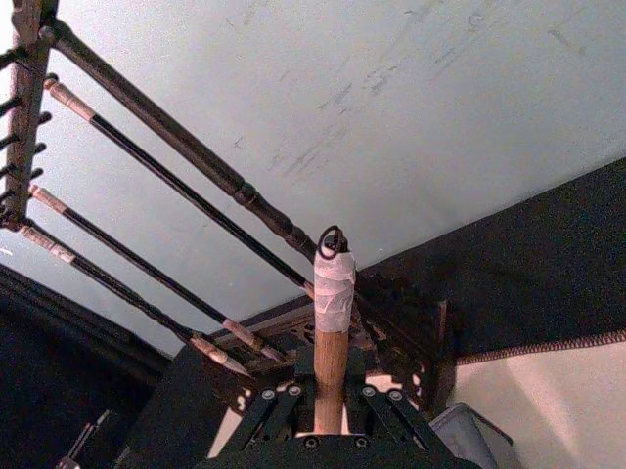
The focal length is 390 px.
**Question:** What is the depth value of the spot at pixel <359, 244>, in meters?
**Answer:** 0.469 meters

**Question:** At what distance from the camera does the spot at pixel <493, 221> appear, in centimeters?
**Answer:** 35.7 centimeters

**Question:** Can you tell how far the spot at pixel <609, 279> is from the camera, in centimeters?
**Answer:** 23.8 centimeters

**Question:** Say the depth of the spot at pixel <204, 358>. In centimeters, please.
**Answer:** 42.1 centimeters

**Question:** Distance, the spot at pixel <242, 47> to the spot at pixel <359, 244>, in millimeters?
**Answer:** 252 millimeters

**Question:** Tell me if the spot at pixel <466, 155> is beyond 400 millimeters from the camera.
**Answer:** no

